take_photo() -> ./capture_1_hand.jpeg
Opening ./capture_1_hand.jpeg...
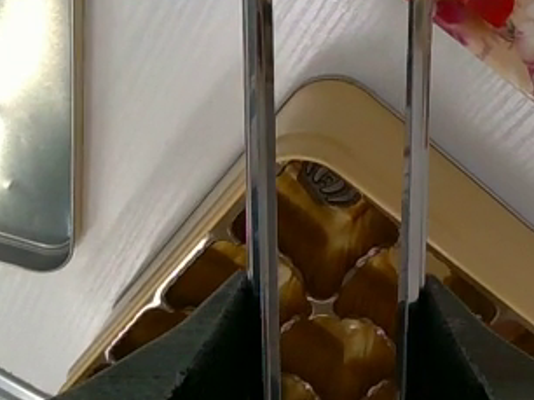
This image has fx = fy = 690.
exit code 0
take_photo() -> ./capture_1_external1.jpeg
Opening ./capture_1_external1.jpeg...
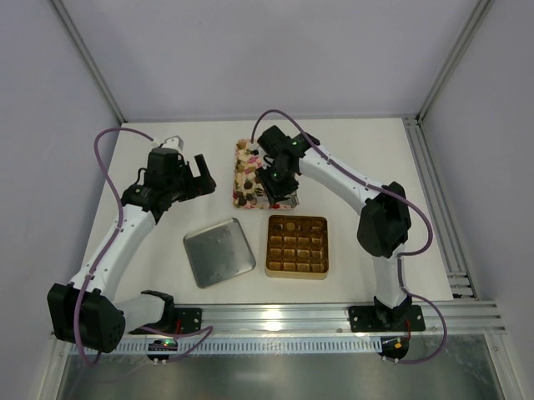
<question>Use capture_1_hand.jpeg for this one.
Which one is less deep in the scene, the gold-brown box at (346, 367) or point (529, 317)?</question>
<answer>Point (529, 317).</answer>
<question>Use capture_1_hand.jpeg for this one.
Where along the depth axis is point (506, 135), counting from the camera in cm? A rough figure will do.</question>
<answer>24 centimetres.</answer>
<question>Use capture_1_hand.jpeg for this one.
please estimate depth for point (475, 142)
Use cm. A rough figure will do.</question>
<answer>24 centimetres.</answer>
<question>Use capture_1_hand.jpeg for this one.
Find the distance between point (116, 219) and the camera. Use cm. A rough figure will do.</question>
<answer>31 centimetres.</answer>
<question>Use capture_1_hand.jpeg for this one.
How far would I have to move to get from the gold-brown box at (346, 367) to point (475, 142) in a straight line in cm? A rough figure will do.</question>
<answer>10 centimetres.</answer>
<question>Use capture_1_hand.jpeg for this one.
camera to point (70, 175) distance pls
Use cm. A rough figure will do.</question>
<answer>29 centimetres.</answer>
